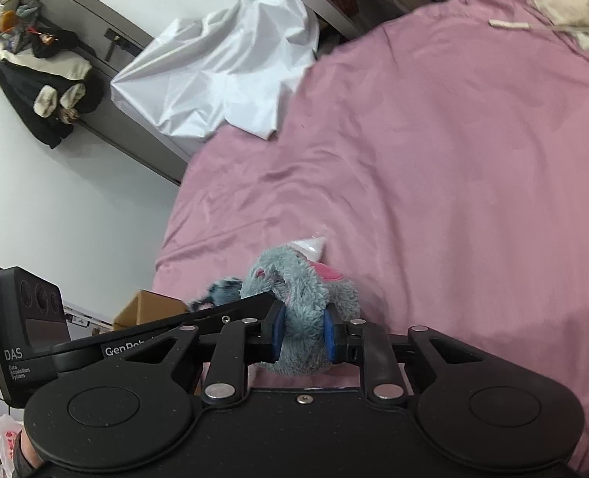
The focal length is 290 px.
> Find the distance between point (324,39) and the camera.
54.3 centimetres.
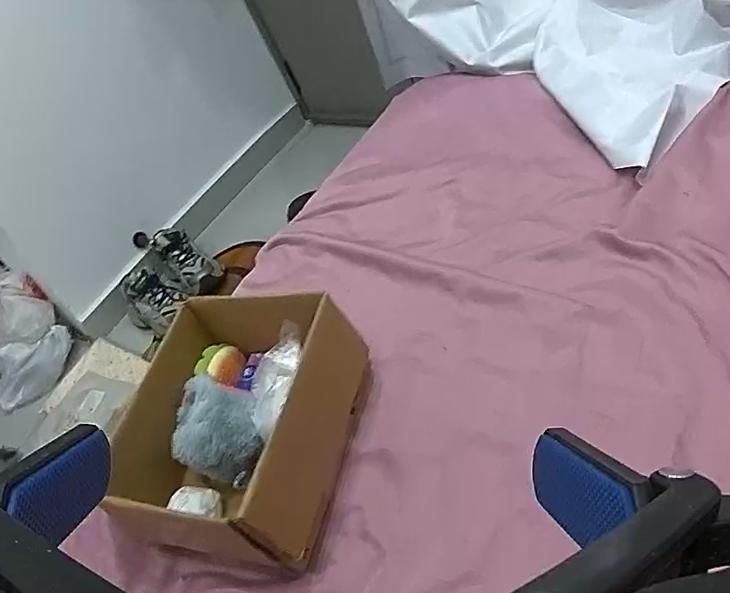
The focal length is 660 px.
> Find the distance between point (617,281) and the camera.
49.3 centimetres.
